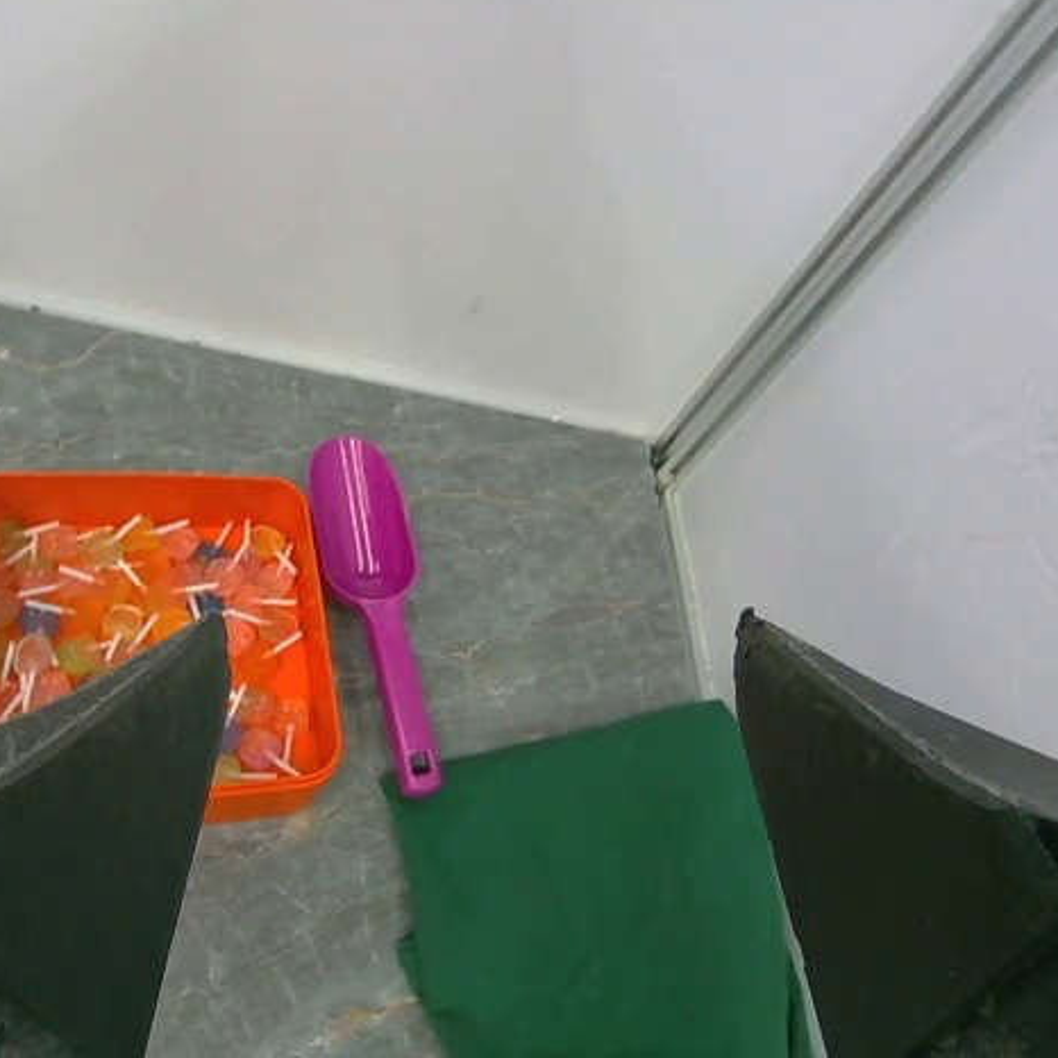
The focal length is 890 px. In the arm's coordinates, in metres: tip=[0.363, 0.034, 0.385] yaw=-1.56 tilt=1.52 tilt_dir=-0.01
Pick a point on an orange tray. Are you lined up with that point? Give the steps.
Orange tray: at (98, 496)
Where the gripper would land if lowered vertically: (232, 993)
Error right in the picture ~ -0.119 m
Error up in the picture ~ 0.242 m
Picture right, in the arm's axes = (cos(yaw), sin(yaw)) = (cos(-1.56), sin(-1.56)) = (0.011, -1.000)
Picture up, in the arm's axes = (-sin(yaw), cos(yaw)) = (1.000, 0.011)
Move = error right * picture right + error up * picture up = -0.119 * (0.011, -1.000) + 0.242 * (1.000, 0.011) = (0.241, 0.122) m
New position = tip + move = (0.363, 0.034) + (0.241, 0.122) = (0.604, 0.156) m
Length of the move = sqrt(0.241**2 + 0.122**2) = 0.270 m
Lined up (within 0.02 m)? 0.270 >= 0.02, so no
